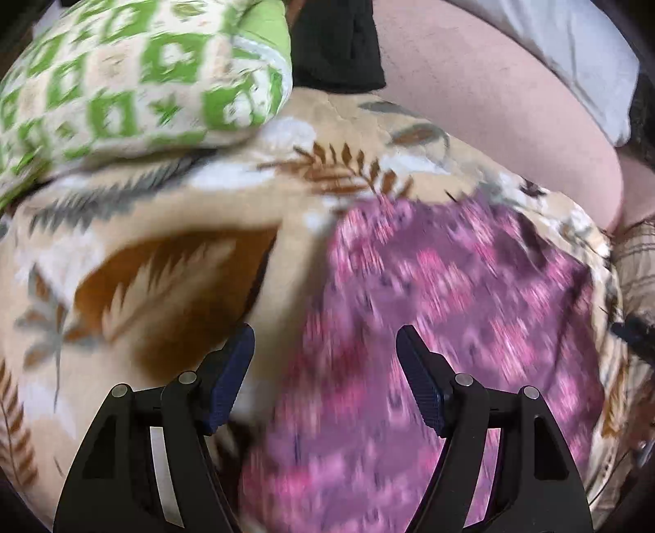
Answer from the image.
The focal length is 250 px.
1. What's the extra depth of the spot at (x=432, y=125) beyond the spot at (x=307, y=294)?
~6.3 cm
2. Looking at this photo, what's the depth of the spot at (x=155, y=308)?
~13.8 cm
3. depth from camera for the spot at (x=315, y=436)
~11.1 cm
